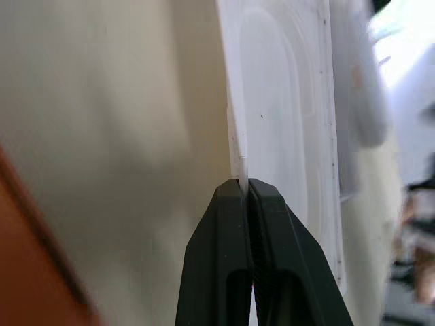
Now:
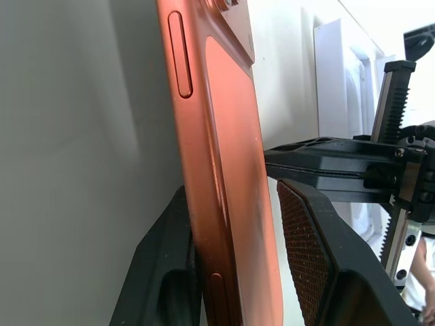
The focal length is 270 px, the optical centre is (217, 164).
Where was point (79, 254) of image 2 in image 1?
out of view
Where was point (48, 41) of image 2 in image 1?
out of view
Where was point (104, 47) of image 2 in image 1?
out of view
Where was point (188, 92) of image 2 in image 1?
moved
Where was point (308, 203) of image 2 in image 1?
on the gripper
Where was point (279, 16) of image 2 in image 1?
out of view
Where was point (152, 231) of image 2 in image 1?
on the gripper
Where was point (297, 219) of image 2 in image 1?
on the gripper
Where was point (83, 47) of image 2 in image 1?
out of view
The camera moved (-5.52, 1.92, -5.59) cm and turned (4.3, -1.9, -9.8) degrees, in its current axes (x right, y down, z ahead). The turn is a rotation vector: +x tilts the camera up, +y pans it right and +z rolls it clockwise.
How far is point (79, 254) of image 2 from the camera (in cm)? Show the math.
In image 1: out of view, so can't triangulate
Depth by eye ≈ 7.5 cm
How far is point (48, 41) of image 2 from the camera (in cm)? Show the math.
In image 1: out of view, so can't triangulate
Depth by eye ≈ 7.2 cm
